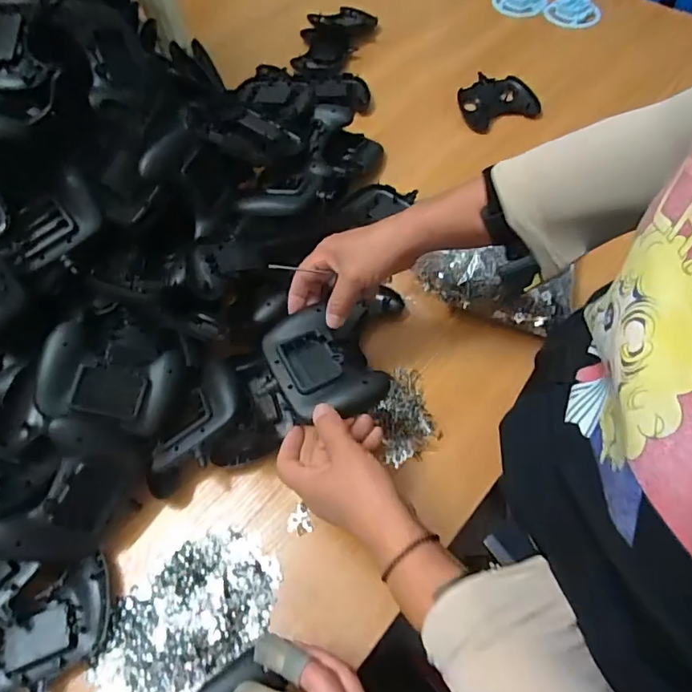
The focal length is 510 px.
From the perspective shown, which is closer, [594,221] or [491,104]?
[594,221]

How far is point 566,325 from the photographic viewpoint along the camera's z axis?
40.3cm

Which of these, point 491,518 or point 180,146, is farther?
point 180,146

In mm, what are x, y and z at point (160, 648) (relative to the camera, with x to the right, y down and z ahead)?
(-153, 250, 432)

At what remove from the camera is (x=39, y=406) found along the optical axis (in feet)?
1.498

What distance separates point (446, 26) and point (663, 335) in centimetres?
94.2

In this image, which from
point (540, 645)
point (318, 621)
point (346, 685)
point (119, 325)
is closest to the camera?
point (540, 645)

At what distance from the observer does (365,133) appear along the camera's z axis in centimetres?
79.1

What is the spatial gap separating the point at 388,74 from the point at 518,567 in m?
0.808

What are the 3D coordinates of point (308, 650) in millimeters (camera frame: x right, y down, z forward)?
(-27, 220, 372)

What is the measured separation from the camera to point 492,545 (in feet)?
1.115

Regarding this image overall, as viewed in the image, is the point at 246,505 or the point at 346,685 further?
the point at 246,505

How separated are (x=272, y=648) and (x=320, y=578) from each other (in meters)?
0.116

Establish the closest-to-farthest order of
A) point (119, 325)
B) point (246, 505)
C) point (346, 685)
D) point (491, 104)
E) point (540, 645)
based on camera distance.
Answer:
point (540, 645), point (346, 685), point (246, 505), point (119, 325), point (491, 104)

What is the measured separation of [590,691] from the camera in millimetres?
284

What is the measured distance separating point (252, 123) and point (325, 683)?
61.7 cm

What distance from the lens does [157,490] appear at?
0.504 m

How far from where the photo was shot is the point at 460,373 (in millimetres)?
562

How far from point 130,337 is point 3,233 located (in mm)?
150

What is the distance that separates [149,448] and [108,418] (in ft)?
0.170

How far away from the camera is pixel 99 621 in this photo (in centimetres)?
45.9

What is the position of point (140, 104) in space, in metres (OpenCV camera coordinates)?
(-0.233, -0.276, 0.581)

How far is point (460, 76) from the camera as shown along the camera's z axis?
33.64 inches
